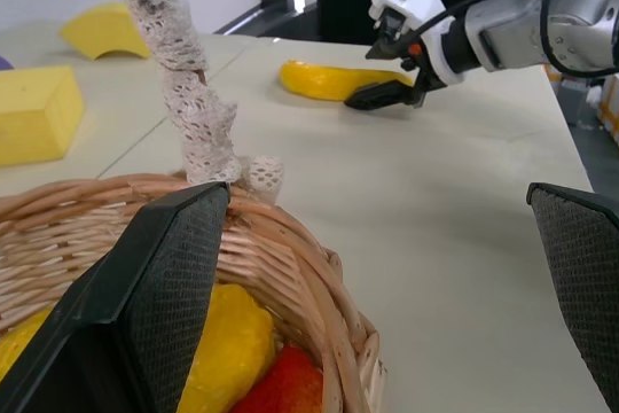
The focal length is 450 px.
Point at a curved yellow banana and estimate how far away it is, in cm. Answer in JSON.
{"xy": [304, 78], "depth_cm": 50.5}
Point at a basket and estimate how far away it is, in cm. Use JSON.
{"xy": [38, 238], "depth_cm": 19.9}
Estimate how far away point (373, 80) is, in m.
0.49
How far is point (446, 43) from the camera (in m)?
0.41
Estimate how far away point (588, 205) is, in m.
0.08
